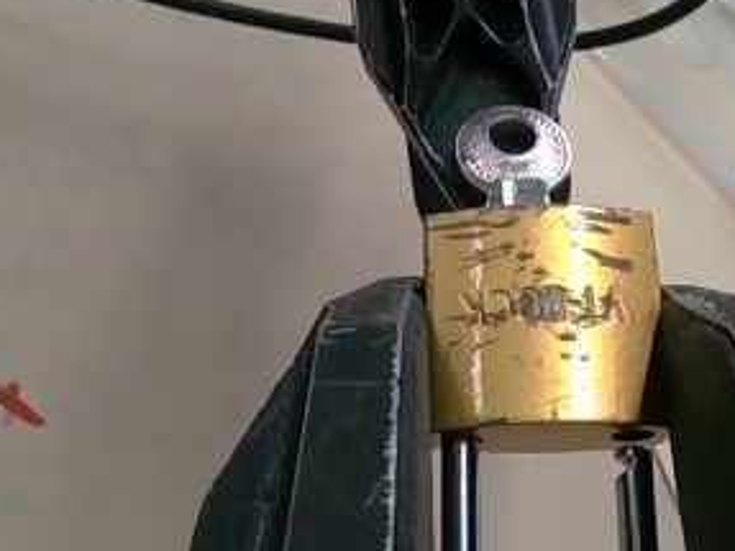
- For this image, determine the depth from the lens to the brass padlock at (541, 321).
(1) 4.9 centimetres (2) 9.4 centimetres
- 2
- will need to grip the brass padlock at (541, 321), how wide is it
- 2.2 centimetres
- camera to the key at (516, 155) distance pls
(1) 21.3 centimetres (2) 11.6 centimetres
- 2
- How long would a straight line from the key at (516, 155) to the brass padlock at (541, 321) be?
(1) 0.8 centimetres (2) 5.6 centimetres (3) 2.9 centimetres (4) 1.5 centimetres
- 3
